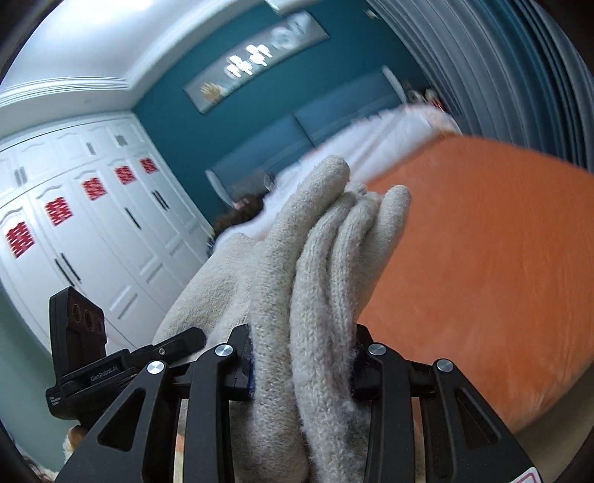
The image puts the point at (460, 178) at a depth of 0.67 m.
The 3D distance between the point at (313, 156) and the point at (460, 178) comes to 1.14 m.
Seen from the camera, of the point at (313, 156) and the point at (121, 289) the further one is the point at (313, 156).
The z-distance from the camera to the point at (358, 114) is 1.66 m.
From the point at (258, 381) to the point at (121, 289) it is 1.65 m.
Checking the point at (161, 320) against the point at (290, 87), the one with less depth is the point at (161, 320).
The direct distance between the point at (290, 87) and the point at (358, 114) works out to 0.65 m.
